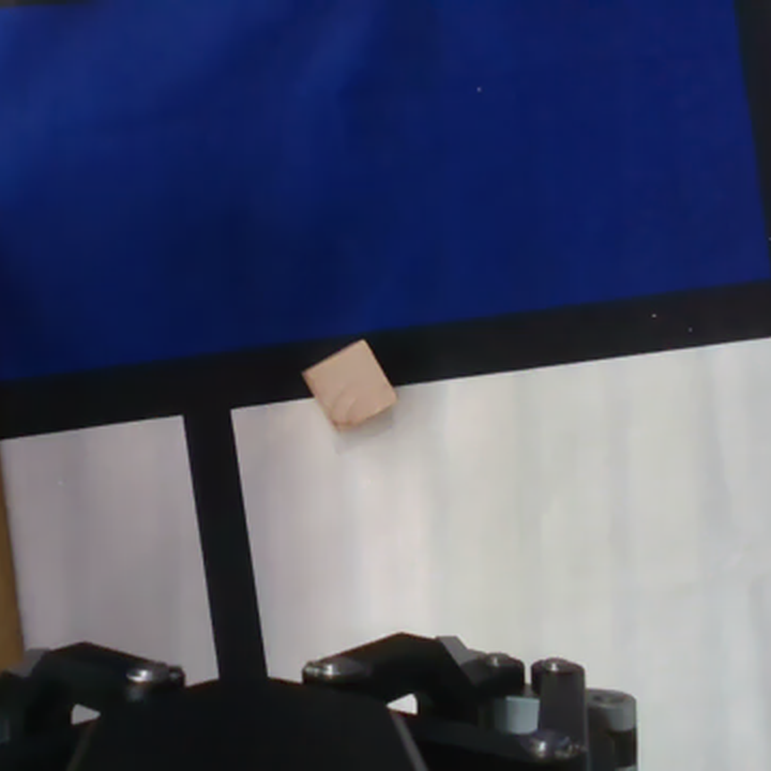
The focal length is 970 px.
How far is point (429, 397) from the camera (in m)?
0.43
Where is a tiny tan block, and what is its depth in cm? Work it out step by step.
Pixel: (348, 382)
Edge pixels: (333, 357), (368, 418)
Size in the image = sqrt((368 - 333)**2 + (418 - 357)**2) = 70 px
Actual size ~ 2.9 cm
Distance = focal length * actual size / size in the image = 970 * 2.9 / 70 = 40.2 cm
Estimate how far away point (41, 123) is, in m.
0.42
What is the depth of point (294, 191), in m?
0.43
